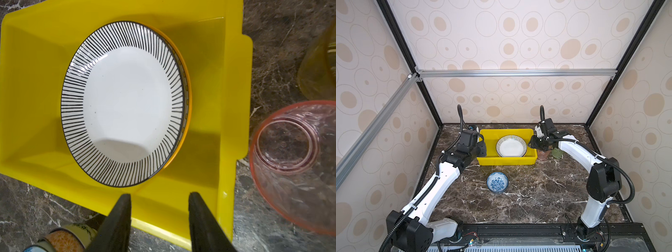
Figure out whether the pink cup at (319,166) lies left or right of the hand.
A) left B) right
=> B
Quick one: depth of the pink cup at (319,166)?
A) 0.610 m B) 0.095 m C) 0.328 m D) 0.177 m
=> D
